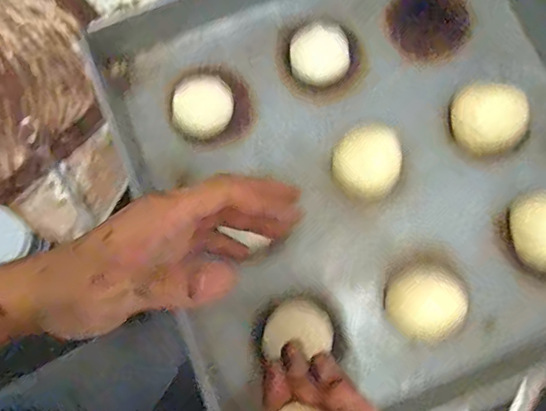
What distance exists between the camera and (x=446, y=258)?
0.428m

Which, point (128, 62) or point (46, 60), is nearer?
point (128, 62)

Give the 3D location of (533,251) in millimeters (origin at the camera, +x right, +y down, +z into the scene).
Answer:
(228, 40, 416)

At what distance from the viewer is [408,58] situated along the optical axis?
0.472 meters

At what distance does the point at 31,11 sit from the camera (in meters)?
0.699

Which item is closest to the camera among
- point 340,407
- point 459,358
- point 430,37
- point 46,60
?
point 340,407

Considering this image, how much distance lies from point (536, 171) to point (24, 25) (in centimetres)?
70.1

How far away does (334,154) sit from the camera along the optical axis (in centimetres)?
44.4

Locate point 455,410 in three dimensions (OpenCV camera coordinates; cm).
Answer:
(18.2, 20.4, 47.2)

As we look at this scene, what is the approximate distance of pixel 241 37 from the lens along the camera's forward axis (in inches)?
18.62

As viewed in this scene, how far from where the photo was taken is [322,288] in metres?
0.425

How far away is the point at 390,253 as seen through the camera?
0.435 metres

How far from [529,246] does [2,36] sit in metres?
0.752

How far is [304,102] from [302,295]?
0.625ft

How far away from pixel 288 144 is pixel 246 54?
9.9 centimetres

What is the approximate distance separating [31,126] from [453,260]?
500 millimetres

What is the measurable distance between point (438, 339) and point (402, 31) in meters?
0.295

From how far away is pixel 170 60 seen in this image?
0.482m

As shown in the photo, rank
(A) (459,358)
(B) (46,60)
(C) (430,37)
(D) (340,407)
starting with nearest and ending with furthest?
(D) (340,407)
(A) (459,358)
(C) (430,37)
(B) (46,60)

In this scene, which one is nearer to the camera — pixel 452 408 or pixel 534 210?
pixel 534 210

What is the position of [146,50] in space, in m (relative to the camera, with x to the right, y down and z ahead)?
(-0.127, -0.154, 0.473)

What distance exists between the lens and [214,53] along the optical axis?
47.1 centimetres
